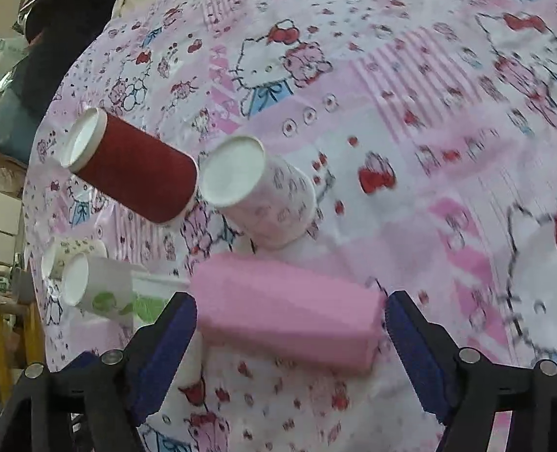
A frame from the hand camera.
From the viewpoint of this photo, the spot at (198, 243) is 27.1 cm away.
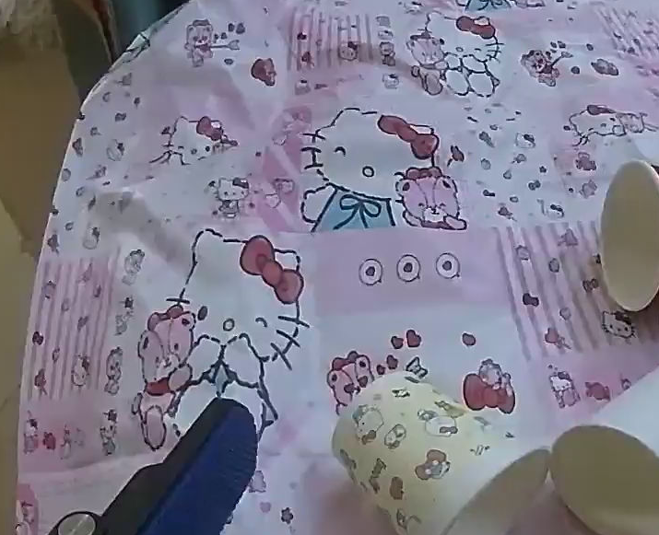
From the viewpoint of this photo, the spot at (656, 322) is 28.8 cm away.
